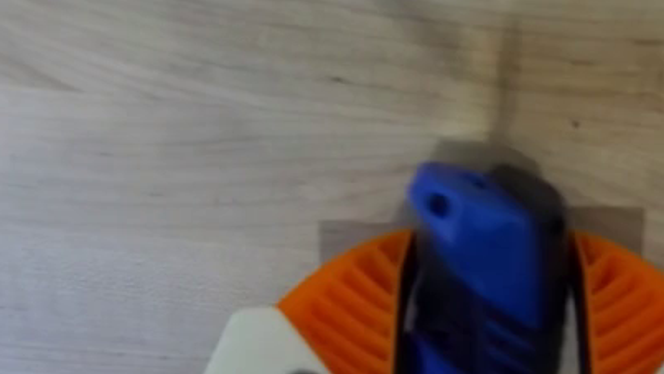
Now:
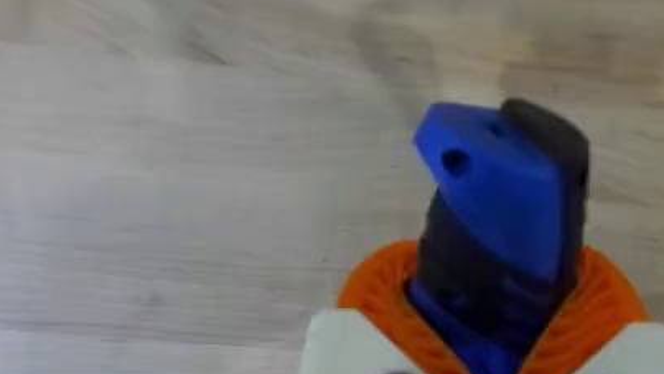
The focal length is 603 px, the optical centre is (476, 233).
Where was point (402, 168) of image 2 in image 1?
[345, 234]
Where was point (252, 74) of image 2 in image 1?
[106, 103]
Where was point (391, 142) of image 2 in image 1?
[325, 199]
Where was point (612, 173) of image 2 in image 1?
[656, 241]
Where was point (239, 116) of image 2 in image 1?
[97, 162]
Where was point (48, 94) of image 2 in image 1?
out of view
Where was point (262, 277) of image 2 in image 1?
[163, 370]
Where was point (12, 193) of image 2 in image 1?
out of view
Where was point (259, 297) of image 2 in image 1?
out of view
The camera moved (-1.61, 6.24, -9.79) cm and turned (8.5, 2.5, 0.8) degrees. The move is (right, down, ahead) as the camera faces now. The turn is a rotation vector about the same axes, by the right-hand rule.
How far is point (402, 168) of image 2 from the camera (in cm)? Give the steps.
Match in image 1: (345, 234)
Lens distortion: small
Corrected for the turn = (345, 234) rotated by (-8.5, -2.5, -0.8) degrees = (316, 327)
Parallax in y = 327 - 168 = 159 px
Pixels from centre = 327 - 233 = 94 px
Depth = (focal length · move down - pixels from centre · move ahead) / parallax = (603 · 6.24 - 94 · (-9.79)) / 159 = (3762.72 - (-920.26)) / 159 = 4682.98 / 159 = 29.5 cm
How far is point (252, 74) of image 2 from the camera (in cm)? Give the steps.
Match in image 1: (106, 103)
Lens distortion: small
Corrected for the turn = (106, 103) rotated by (-8.5, -2.5, -0.8) degrees = (76, 197)
Parallax in x = 76 - 252 = -176 px
Pixels from centre = 76 - 476 = -400 px
Depth = (focal length · move right - pixels from centre · move ahead) / parallax = (603 · (-1.61) - (-400) · (-9.79)) / (-176) = (-970.83 - 3916) / (-176) = -4886.83 / (-176) = 27.8 cm
